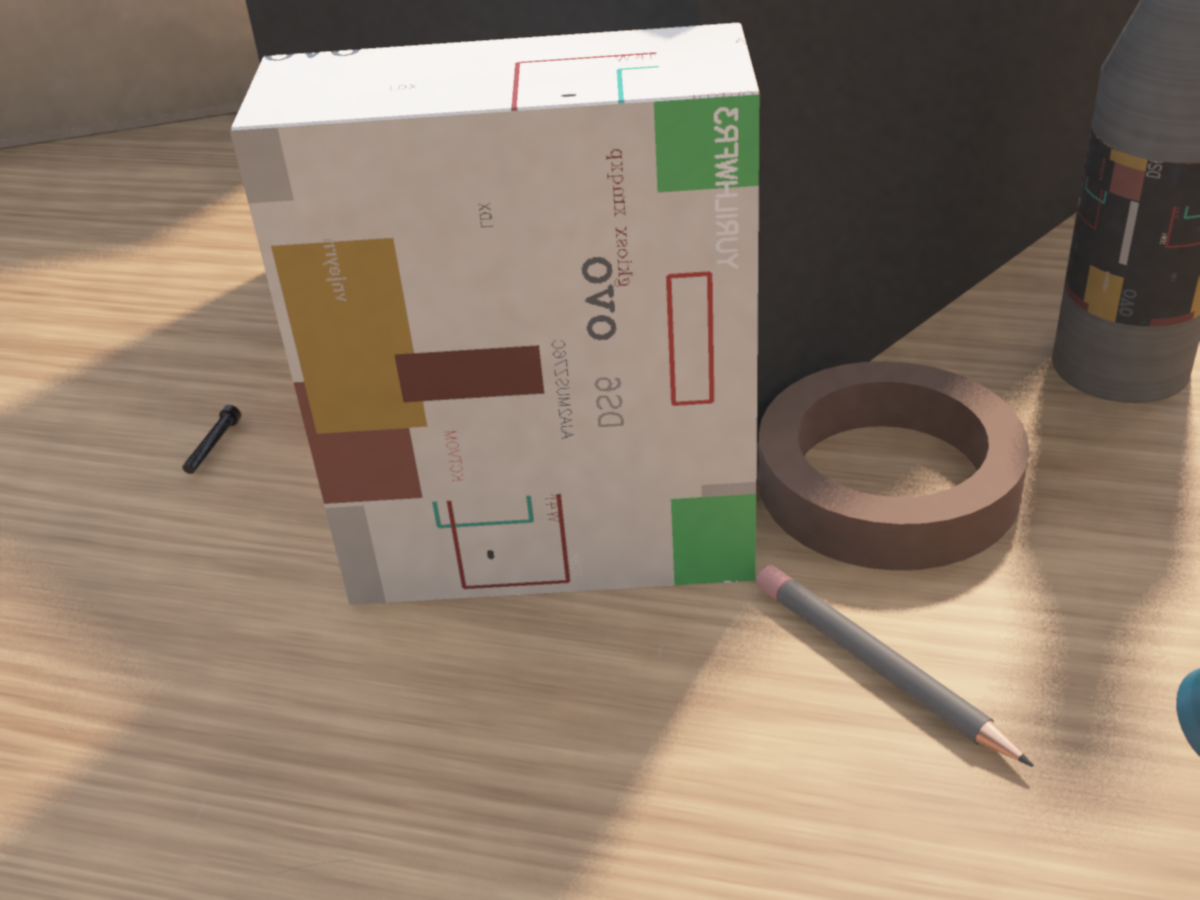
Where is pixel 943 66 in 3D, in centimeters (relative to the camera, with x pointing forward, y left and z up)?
(56.9, -14.5, 16.2)

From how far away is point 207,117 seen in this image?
0.90 m

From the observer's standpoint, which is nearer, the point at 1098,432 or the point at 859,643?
the point at 859,643

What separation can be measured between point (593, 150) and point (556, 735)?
19.8 cm

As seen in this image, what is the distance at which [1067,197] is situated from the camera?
709 millimetres

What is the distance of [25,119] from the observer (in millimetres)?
866

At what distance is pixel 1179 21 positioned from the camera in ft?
1.64

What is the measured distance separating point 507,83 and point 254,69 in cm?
52.1

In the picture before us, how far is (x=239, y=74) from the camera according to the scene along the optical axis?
87.7 centimetres

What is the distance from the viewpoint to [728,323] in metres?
0.45

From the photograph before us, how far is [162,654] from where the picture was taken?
50.9cm

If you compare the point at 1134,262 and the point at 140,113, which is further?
the point at 140,113

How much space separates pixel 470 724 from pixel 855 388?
223 millimetres

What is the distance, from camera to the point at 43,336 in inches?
27.33

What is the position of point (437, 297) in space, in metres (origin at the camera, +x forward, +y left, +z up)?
(0.437, 0.053, 0.049)

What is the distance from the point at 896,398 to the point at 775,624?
0.13 m

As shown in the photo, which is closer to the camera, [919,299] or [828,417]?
[828,417]
